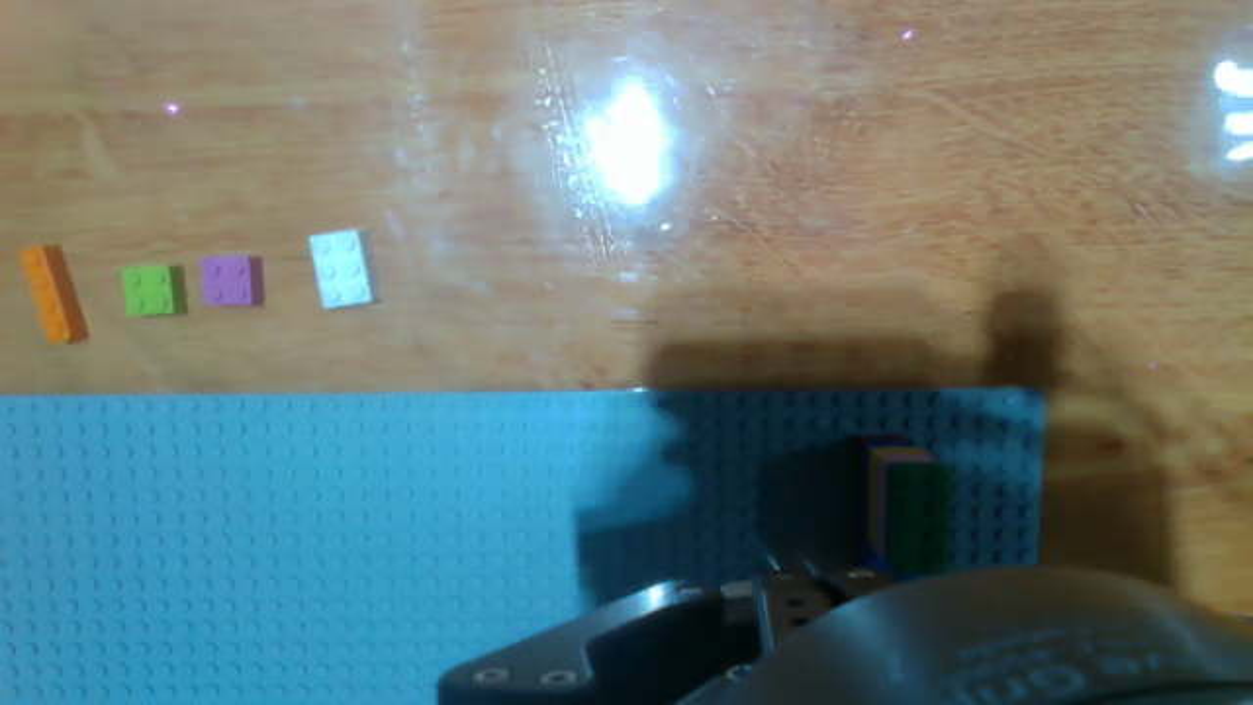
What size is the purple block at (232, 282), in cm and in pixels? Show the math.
Physical size ≈ 1.6 cm
Edge pixels: (232, 255), (232, 304)
Size in the image = 304 - 255 = 49 px
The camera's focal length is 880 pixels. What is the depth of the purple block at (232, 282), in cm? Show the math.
Depth = focal length · physical size / size in the image = 880 · 1.6 / 49 = 28.7 cm
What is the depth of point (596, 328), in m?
0.303
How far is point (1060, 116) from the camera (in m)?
0.294
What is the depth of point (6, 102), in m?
0.294
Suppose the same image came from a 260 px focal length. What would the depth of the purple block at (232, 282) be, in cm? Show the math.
Depth = focal length · physical size / size in the image = 260 · 1.6 / 49 = 8.5 cm
